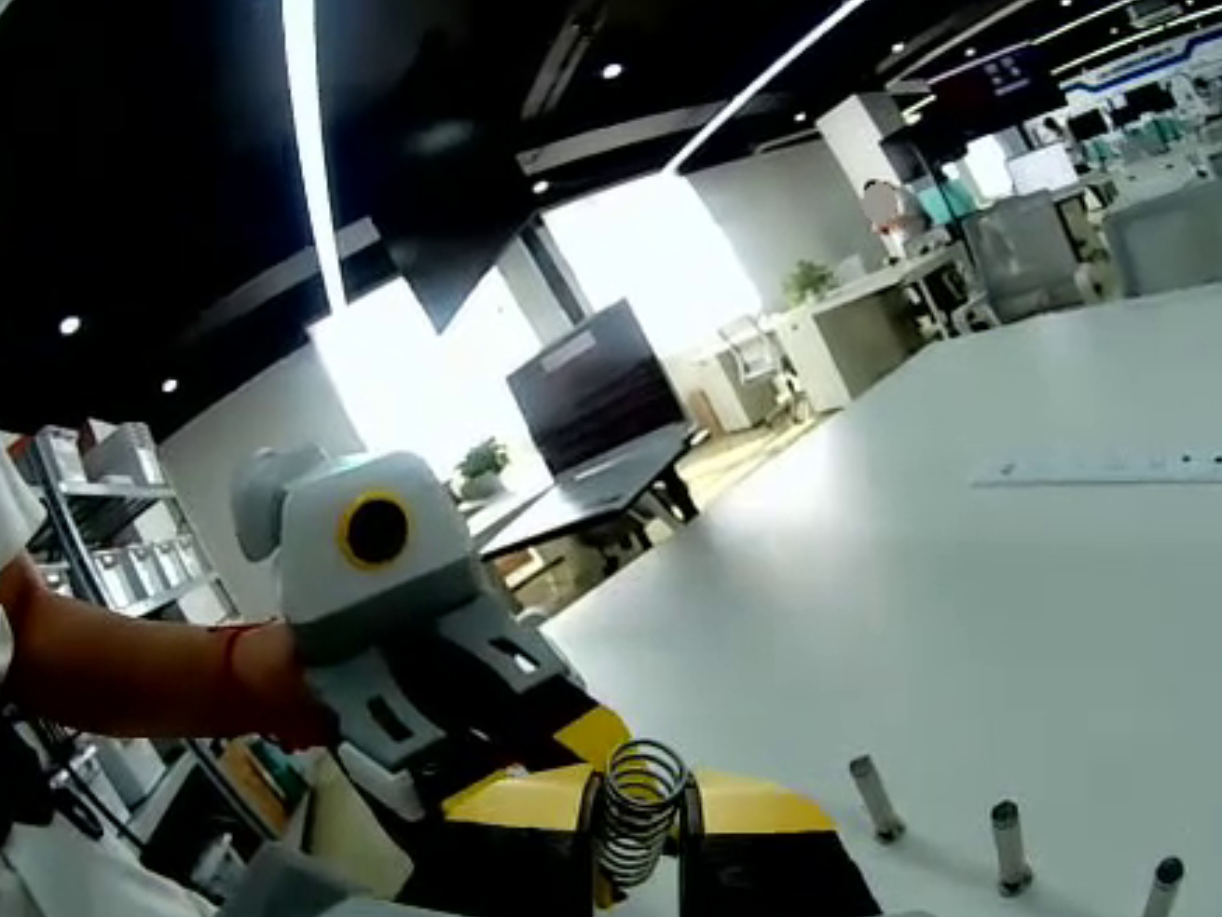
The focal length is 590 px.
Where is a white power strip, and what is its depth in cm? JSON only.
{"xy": [1058, 468], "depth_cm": 44.8}
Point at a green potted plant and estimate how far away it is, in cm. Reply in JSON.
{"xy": [479, 468], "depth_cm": 325.0}
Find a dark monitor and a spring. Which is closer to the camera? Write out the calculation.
Dark monitor: pixel (591, 392), depth: about 103.7 cm
Spring: pixel (636, 831), depth: about 10.0 cm
Depths: 10.0 < 103.7
Answer: spring
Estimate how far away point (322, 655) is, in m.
0.181
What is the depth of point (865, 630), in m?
0.422
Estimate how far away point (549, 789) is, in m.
0.092
